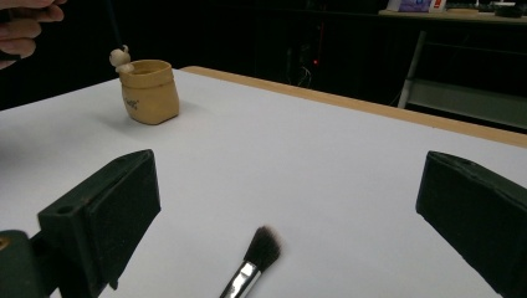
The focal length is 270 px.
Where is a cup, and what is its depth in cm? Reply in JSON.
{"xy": [151, 98], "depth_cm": 37.7}
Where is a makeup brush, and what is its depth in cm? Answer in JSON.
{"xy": [262, 253], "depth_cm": 19.4}
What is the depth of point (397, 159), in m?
0.313
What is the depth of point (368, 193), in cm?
26.6
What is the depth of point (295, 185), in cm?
27.8
